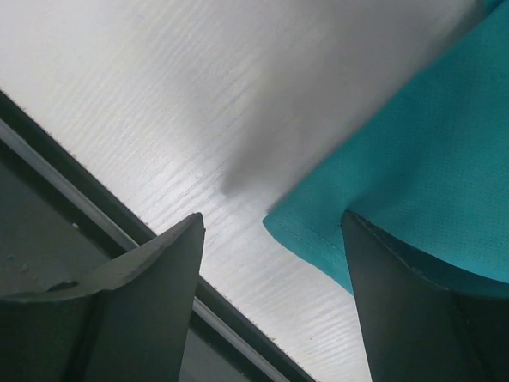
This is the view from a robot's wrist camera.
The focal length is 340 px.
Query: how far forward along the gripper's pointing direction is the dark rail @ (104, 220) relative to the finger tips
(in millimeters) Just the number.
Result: 19
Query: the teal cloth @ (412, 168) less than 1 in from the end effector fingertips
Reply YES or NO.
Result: NO
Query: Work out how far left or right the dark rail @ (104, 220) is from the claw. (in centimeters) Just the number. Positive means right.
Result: -9.3
